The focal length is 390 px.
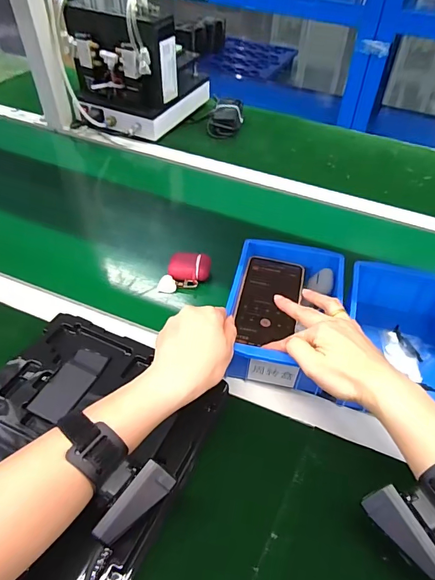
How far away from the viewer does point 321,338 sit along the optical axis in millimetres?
354

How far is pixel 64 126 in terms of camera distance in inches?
34.97

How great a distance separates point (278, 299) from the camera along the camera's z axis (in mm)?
437

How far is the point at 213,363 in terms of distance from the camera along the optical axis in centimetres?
34.4

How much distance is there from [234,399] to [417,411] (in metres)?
0.195

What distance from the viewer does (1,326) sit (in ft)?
1.634

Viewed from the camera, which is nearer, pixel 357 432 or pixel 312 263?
pixel 357 432

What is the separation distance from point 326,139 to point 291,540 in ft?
2.771

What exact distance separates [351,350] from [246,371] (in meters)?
0.129

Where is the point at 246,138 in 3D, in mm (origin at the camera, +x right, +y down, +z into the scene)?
(64, -320, 917)

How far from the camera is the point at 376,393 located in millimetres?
306

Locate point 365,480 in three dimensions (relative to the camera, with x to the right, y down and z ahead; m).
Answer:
(0.143, 0.184, 0.350)

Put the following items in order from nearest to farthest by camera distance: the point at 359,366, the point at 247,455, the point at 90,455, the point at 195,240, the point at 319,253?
the point at 90,455
the point at 359,366
the point at 247,455
the point at 319,253
the point at 195,240

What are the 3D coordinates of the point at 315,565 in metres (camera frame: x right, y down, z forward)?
(0.083, 0.234, 0.298)

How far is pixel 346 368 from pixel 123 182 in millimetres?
764

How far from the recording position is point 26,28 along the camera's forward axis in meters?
0.788

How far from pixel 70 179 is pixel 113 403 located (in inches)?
30.56

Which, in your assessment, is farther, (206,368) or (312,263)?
(312,263)

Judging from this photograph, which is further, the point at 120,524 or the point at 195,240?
the point at 195,240

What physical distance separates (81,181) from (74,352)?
63.6cm

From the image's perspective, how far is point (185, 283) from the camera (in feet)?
1.828

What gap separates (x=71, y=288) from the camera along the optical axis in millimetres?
1038

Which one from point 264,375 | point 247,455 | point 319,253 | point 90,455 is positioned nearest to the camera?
point 90,455
